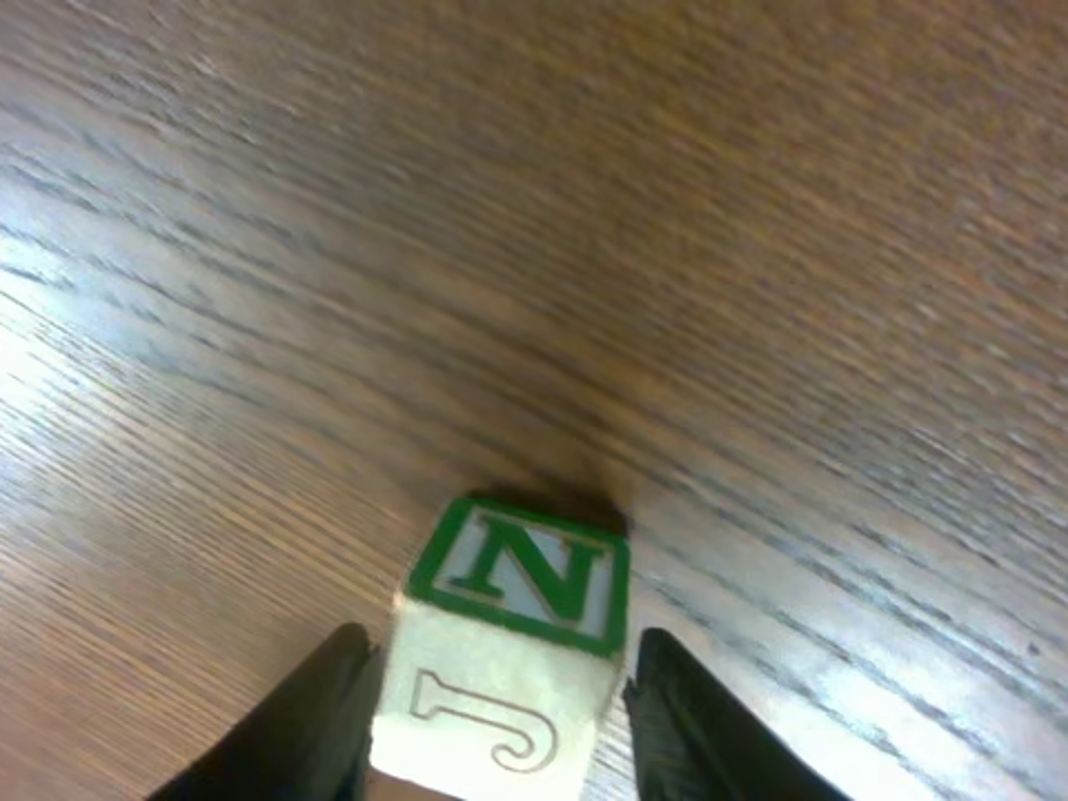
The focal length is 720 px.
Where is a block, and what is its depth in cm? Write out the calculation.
Location: (512, 601)
Opposite edges: (394, 627), (615, 687)
Size in pixels = sqrt((615 - 394)^2 + (687 - 627)^2) = 229 px
Real size: about 2.7 cm
Depth = focal length * real size / size in pixels = 720 * 2.7 / 229 = 8.5 cm
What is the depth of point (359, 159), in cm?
10.3
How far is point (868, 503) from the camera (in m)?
0.104
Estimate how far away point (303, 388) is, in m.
0.117
